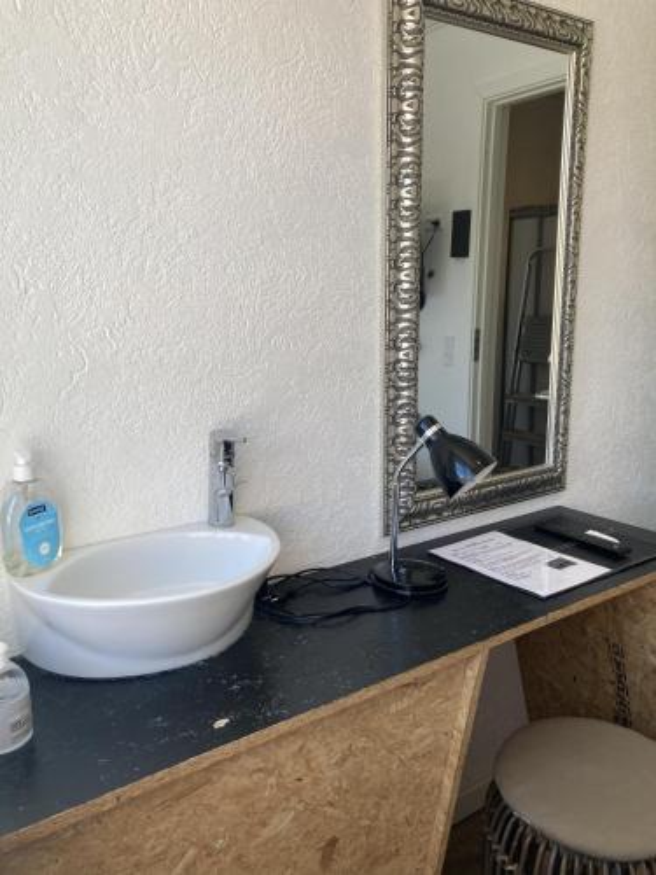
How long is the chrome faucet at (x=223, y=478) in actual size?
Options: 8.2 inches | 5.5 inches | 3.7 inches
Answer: 5.5 inches
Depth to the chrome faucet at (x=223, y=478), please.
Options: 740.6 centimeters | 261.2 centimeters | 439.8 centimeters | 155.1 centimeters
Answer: 155.1 centimeters
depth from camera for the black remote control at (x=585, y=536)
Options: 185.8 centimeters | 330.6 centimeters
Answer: 185.8 centimeters
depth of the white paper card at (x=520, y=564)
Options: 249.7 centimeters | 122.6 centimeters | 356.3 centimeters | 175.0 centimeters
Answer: 175.0 centimeters
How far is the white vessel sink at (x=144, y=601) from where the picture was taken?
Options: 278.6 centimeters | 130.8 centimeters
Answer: 130.8 centimeters
